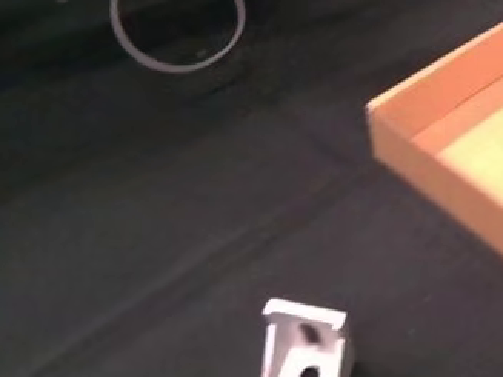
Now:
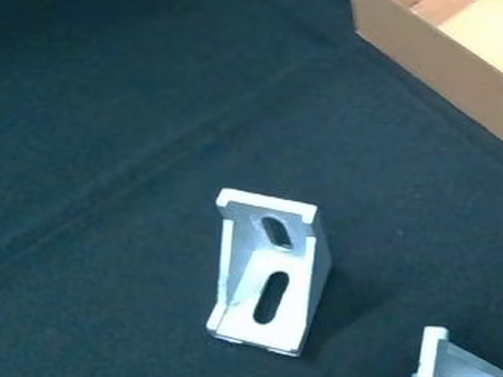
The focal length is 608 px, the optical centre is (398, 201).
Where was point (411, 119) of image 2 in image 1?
[420, 231]
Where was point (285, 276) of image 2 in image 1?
[317, 369]
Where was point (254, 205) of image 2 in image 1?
[294, 314]
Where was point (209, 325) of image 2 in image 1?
out of view
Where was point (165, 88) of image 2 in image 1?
[212, 203]
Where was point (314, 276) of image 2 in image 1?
[342, 370]
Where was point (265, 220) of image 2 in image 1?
[302, 325]
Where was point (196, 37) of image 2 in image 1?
[238, 158]
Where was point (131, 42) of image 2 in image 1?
[183, 162]
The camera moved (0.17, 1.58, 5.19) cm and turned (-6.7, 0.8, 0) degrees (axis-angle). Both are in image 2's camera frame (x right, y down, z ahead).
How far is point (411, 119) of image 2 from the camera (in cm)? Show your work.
Match in image 1: (420, 231)
Lens distortion: small
Corrected for the turn = (420, 231) rotated by (6.7, -0.8, 0) degrees = (412, 160)
Shift in y = 160 - 119 = 41 px
Pixels from centre = 160 - 201 = -41 px
Depth = (focal length * move down - pixels from centre * move ahead) / shift = (608 * 1.58 - (-41) * 5.19) / 41 = (960.64 - (-212.79)) / 41 = 1173.43 / 41 = 28.6 cm
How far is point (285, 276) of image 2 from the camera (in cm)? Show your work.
Match in image 1: (317, 369)
Lens distortion: small
Corrected for the turn = (317, 369) rotated by (6.7, -0.8, 0) degrees = (310, 295)
Shift in x = 310 - 285 = 25 px
Pixels from centre = 310 - 398 = -88 px
Depth = (focal length * move right - pixels from centre * move ahead) / shift = (608 * 0.17 - (-88) * 5.19) / 25 = (103.36 - (-456.72)) / 25 = 560.08 / 25 = 22.4 cm
